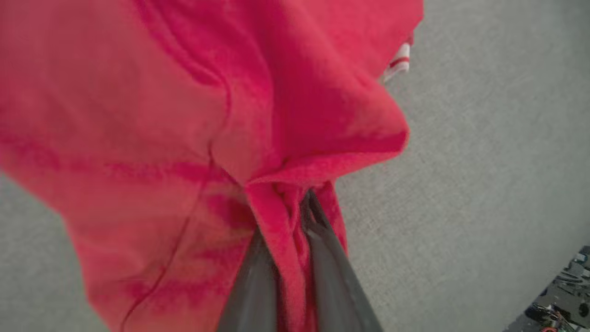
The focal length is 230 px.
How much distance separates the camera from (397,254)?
0.451ft

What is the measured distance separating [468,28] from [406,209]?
5.45 inches

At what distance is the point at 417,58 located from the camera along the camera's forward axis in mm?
150

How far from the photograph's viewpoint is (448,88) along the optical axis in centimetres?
14.9

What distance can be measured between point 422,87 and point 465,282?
0.426 feet

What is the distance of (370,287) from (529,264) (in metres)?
0.119

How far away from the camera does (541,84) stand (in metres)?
0.160

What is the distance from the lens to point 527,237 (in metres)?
0.150

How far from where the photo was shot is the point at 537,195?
15.3cm

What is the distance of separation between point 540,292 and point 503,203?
0.234ft

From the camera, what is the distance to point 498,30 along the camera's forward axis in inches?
6.32

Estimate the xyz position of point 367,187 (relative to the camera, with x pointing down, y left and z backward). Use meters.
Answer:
(0.017, -0.045, -0.138)

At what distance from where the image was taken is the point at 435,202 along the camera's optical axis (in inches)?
5.59

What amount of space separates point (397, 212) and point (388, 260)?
0.029m

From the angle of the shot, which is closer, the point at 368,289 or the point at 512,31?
the point at 368,289

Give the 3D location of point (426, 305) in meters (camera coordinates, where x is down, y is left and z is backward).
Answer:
(0.092, -0.083, -0.138)

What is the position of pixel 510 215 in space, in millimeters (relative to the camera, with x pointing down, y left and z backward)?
(39, -149, -149)

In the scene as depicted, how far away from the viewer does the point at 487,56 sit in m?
0.156

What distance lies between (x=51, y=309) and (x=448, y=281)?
23.7cm
